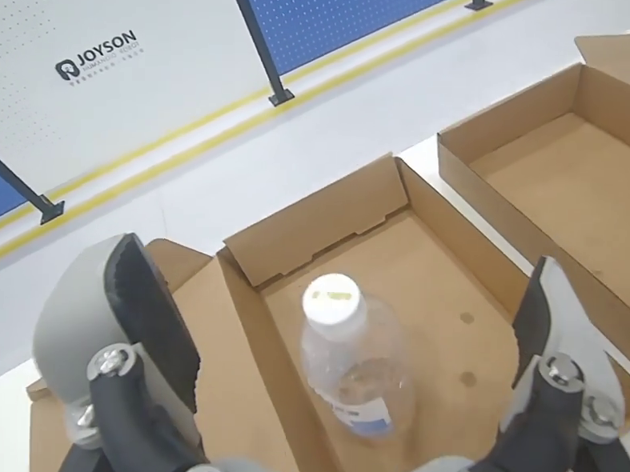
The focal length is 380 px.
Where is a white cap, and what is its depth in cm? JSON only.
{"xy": [334, 302], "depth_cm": 18.8}
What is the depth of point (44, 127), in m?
1.914
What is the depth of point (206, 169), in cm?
203.1
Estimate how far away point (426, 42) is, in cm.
230.0
